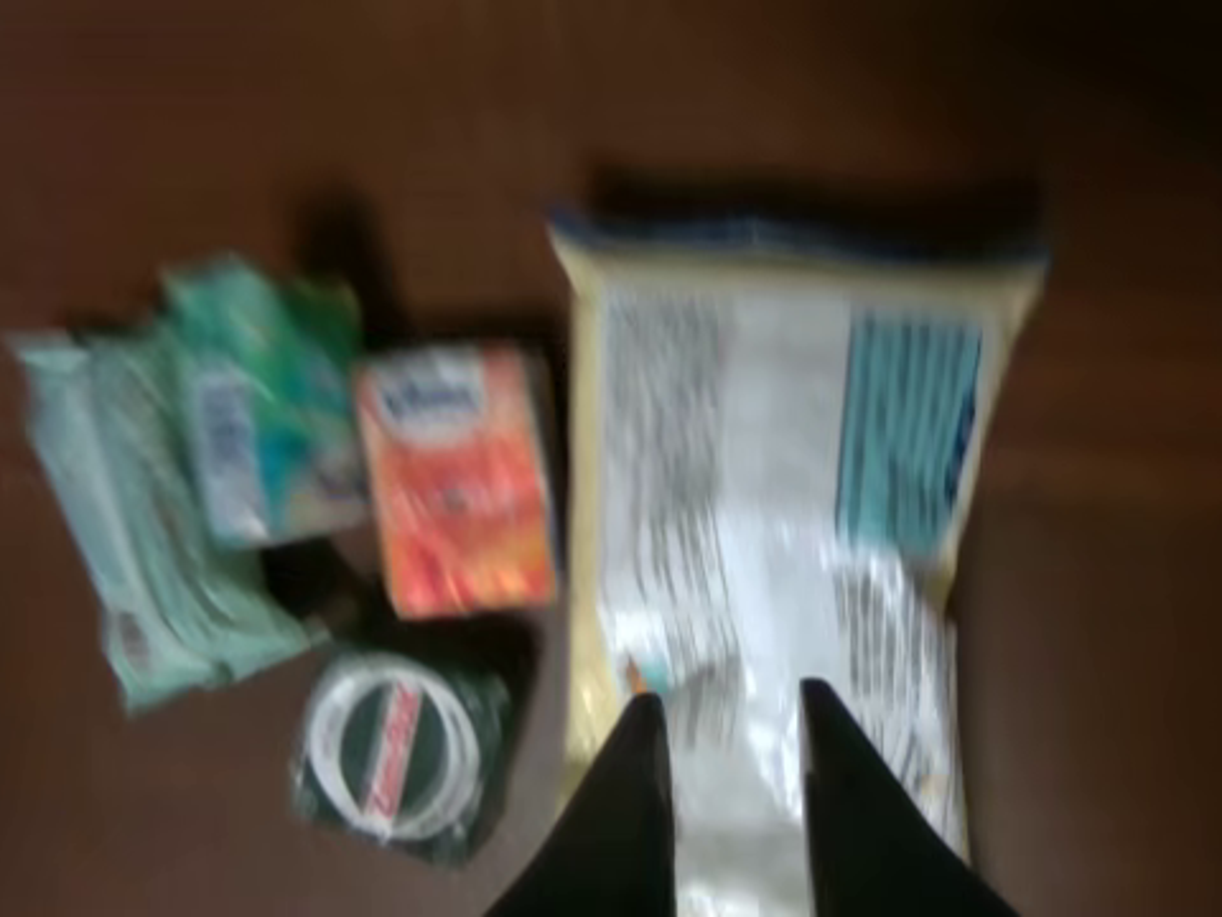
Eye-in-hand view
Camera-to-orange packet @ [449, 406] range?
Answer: 23.6 centimetres
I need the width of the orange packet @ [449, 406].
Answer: 5.1 centimetres
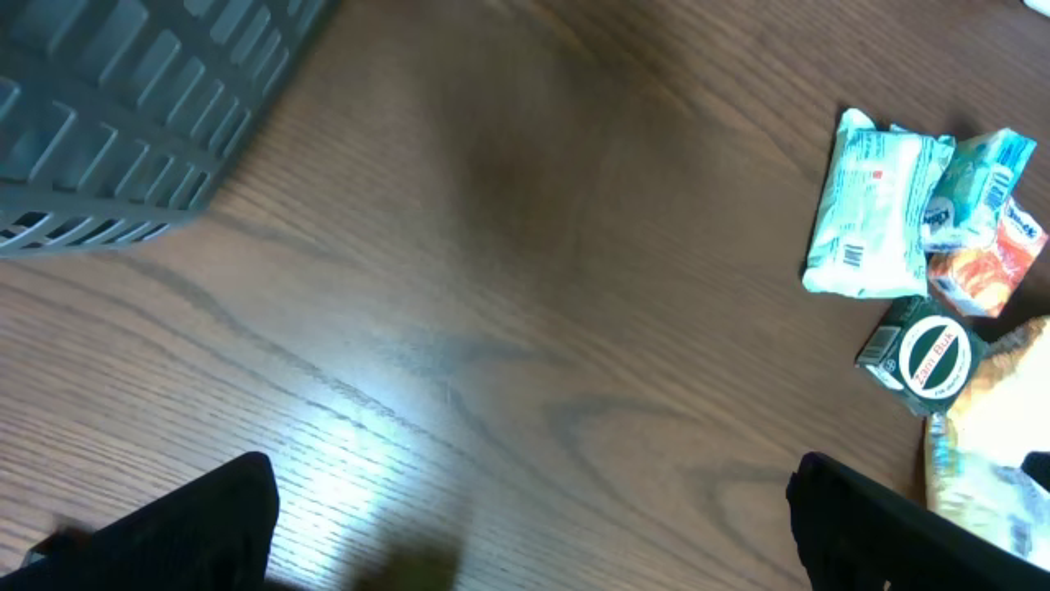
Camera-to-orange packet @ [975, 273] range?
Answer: 35.3 centimetres
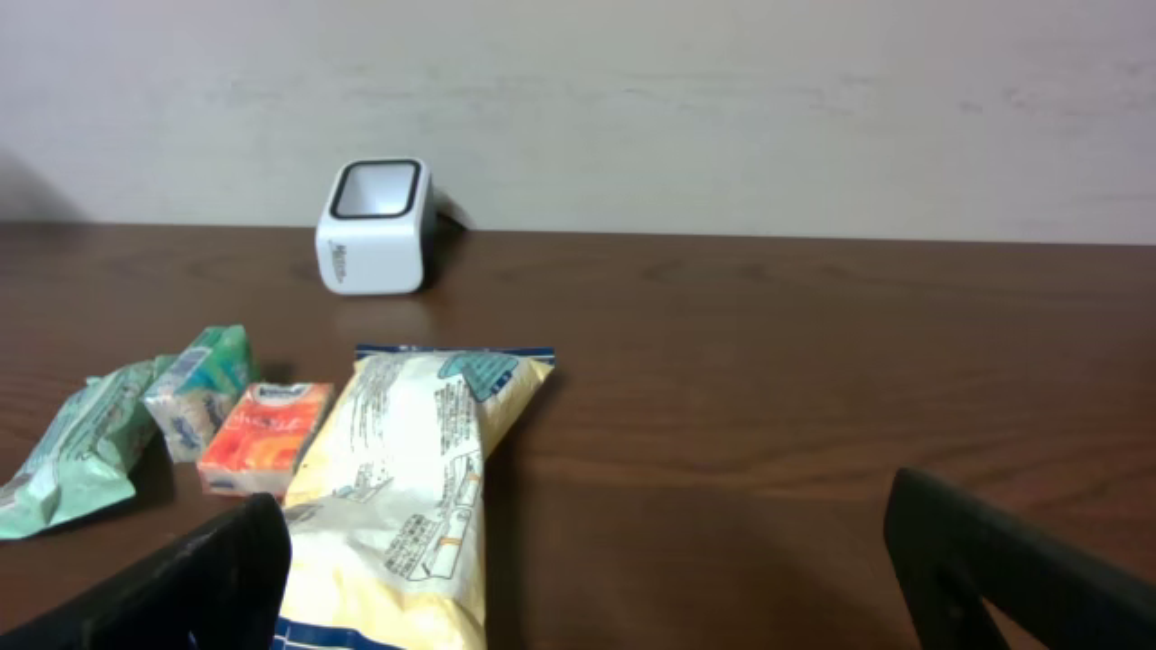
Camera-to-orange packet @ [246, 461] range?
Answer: 30.2 centimetres
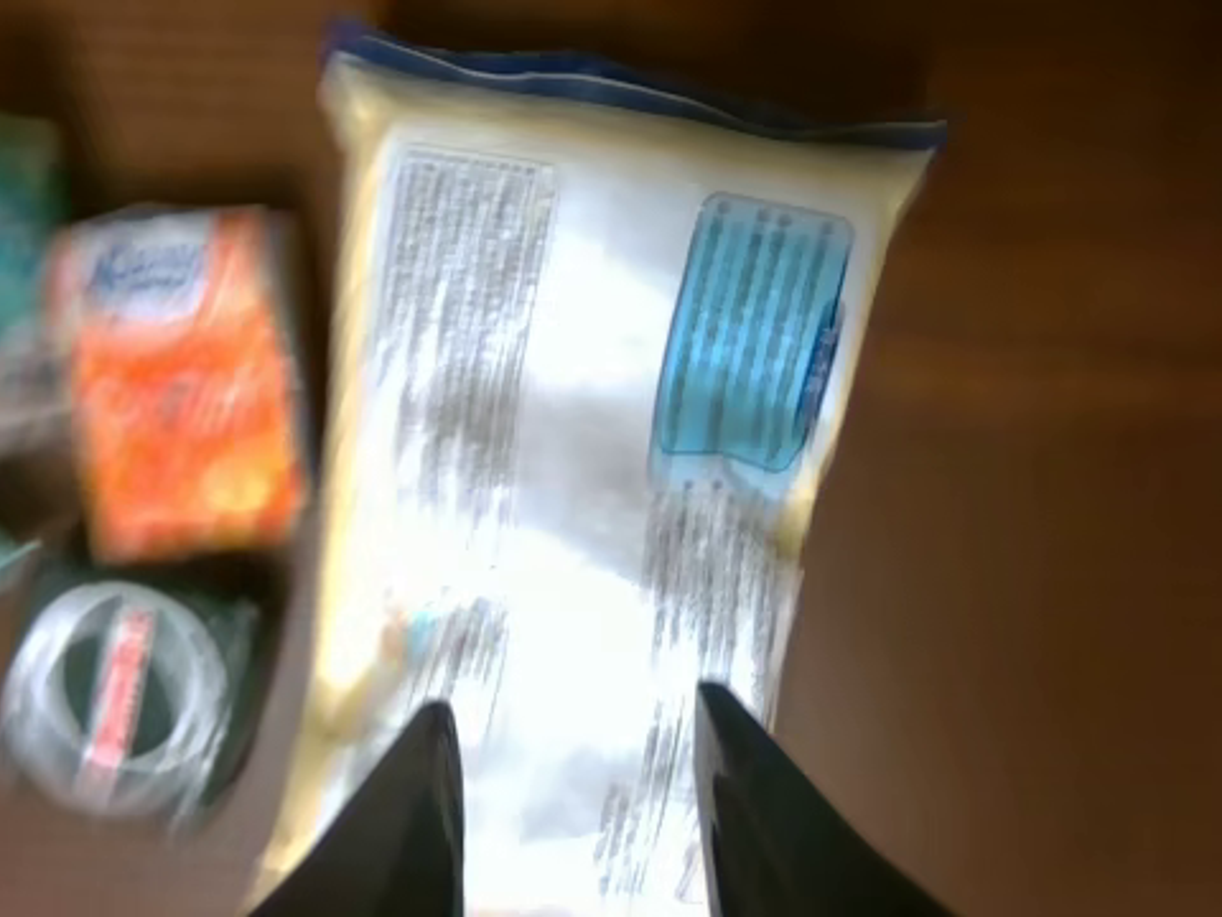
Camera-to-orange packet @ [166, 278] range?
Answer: 18.9 centimetres
